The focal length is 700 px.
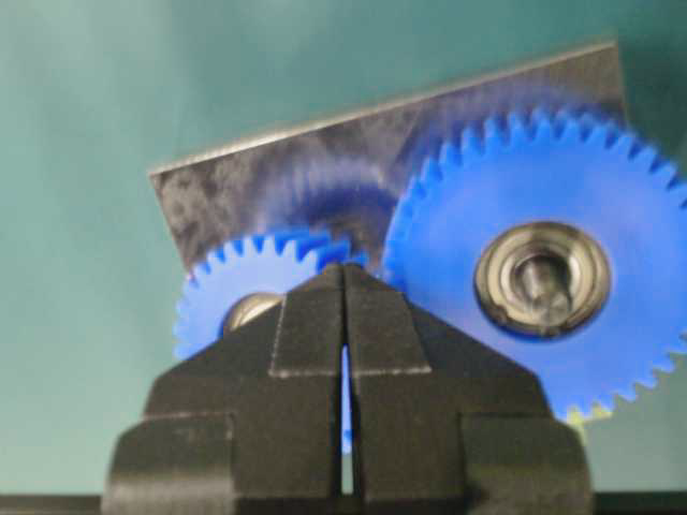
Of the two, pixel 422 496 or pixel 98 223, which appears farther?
pixel 98 223

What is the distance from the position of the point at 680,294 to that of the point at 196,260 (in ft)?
0.477

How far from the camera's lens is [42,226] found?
0.262 meters

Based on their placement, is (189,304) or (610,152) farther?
(189,304)

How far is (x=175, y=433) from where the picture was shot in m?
0.080

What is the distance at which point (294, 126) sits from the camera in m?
0.222

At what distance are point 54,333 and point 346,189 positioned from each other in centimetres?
14.1

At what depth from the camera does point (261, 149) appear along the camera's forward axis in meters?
0.218

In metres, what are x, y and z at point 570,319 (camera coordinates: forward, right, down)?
(0.185, 0.061, 0.014)

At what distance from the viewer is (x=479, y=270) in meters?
0.183

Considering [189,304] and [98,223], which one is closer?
[189,304]

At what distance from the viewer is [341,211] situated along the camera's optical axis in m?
0.221

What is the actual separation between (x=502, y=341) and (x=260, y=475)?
12.4 centimetres

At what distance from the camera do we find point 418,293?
185 mm

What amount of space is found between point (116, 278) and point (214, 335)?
90 millimetres

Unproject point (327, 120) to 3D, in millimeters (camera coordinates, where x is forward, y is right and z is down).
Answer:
(214, -4, -45)

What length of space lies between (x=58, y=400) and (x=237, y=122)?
146 millimetres

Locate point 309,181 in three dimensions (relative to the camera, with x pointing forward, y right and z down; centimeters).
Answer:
(21.9, -0.9, -2.7)

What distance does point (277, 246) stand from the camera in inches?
7.33

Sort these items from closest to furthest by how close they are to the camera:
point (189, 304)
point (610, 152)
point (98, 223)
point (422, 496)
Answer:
point (422, 496) → point (610, 152) → point (189, 304) → point (98, 223)

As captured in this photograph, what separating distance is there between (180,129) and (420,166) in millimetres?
84

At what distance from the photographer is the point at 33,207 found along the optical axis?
0.850 ft

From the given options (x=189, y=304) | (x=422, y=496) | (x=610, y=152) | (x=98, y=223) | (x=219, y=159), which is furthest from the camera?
(x=98, y=223)
